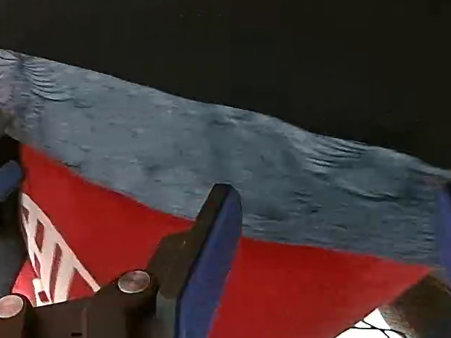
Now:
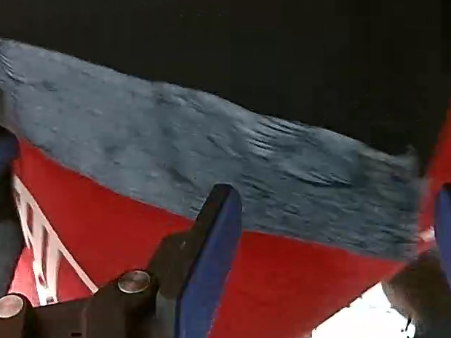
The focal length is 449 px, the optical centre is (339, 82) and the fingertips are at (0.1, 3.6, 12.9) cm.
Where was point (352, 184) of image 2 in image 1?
[403, 199]
